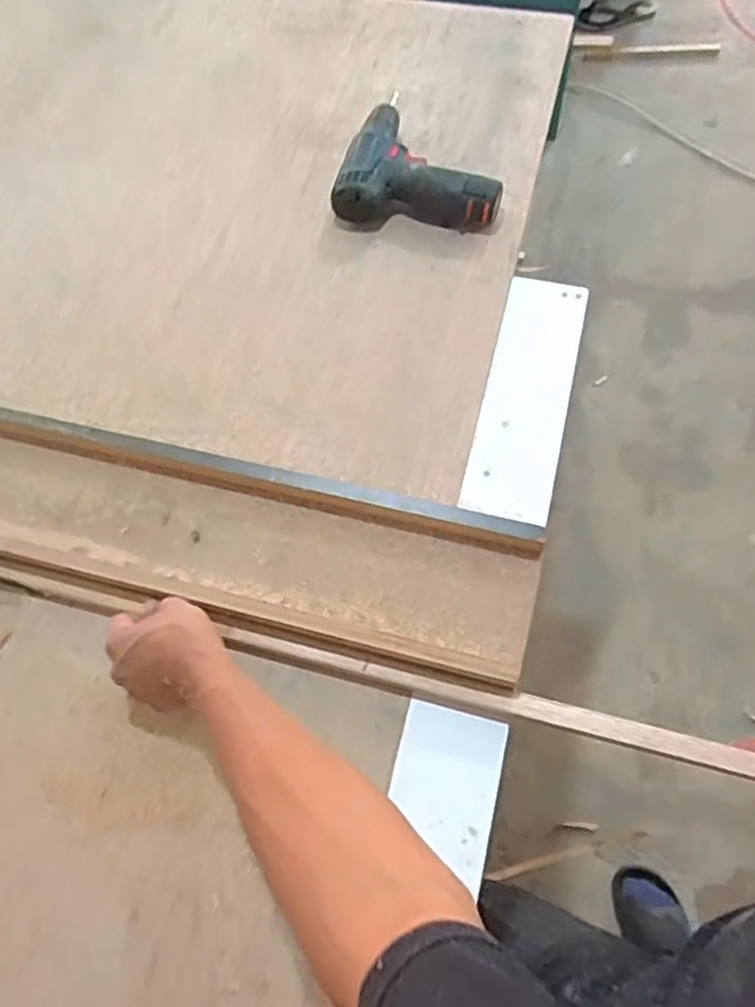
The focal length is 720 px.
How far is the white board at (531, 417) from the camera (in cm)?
73.5
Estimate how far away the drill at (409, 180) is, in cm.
83.9
